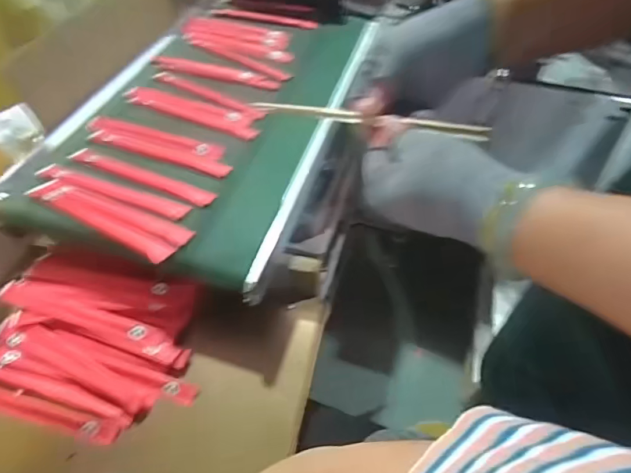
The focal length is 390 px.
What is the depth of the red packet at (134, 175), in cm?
56.3
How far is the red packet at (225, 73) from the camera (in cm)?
73.3
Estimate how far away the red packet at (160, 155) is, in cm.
59.0
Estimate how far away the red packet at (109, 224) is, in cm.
51.1
